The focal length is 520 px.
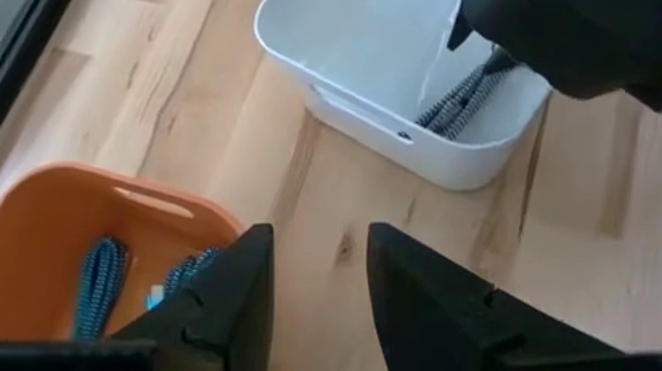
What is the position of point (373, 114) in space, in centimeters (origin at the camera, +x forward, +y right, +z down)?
(23.7, 1.8, -3.2)

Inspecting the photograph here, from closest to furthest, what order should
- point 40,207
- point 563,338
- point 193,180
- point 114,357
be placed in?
point 114,357
point 563,338
point 40,207
point 193,180

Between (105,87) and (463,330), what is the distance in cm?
35.3

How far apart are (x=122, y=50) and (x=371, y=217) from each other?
0.731 feet

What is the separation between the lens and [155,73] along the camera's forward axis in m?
0.35

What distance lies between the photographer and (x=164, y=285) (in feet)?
0.92

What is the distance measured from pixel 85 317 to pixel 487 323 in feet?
0.91

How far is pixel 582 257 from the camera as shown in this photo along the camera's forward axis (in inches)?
10.66

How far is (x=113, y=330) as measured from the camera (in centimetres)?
29.2

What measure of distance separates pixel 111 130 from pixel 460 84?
22.8 cm

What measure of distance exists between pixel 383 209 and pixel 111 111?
0.20 m

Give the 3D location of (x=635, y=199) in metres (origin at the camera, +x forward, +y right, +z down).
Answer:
(0.275, 0.149, 0.006)

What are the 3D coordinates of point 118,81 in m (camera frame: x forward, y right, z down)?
(0.357, -0.154, -0.075)

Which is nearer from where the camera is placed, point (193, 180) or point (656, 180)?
point (656, 180)

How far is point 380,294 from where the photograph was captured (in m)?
0.10

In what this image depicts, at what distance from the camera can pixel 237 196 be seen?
0.31m

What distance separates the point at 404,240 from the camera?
3.88 inches

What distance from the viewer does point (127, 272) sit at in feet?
0.98

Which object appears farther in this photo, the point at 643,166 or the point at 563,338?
the point at 643,166

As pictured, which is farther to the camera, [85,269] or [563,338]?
[85,269]

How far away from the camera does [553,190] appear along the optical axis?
11.15 inches

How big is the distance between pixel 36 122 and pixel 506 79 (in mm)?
319

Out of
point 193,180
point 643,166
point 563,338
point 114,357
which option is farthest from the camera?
point 193,180
